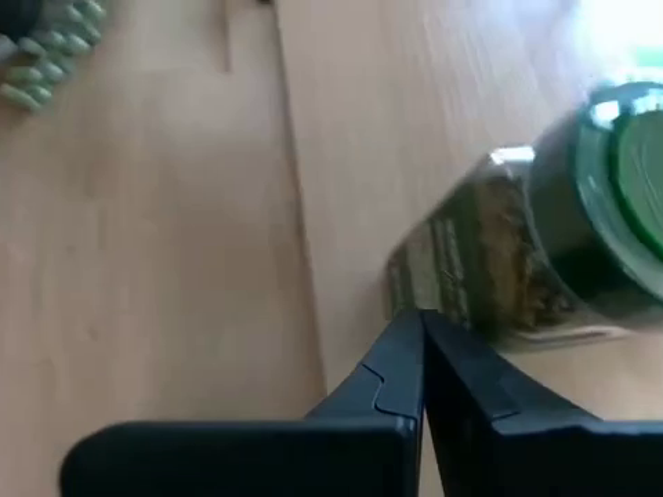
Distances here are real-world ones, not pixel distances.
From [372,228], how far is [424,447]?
0.08m

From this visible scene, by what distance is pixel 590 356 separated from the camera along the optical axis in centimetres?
17.0

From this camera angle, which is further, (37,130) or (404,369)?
(37,130)

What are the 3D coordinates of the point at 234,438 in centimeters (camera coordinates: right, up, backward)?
(-0.7, -1.5, -3.5)

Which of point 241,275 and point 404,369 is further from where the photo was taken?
point 241,275

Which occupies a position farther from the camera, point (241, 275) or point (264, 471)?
point (241, 275)

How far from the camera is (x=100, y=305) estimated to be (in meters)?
0.19

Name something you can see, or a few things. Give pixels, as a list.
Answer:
- green-capped jar [648, 207]

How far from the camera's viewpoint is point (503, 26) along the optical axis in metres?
0.22

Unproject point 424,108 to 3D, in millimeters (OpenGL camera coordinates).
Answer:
(41, 62, -193)

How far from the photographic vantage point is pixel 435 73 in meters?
0.20

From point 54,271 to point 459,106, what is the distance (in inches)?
7.19

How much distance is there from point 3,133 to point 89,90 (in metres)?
0.04

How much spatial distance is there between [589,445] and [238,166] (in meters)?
0.20

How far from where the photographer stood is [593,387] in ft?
0.55

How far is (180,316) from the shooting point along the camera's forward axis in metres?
0.19

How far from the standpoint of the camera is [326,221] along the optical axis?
17.0 cm

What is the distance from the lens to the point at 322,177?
0.17m
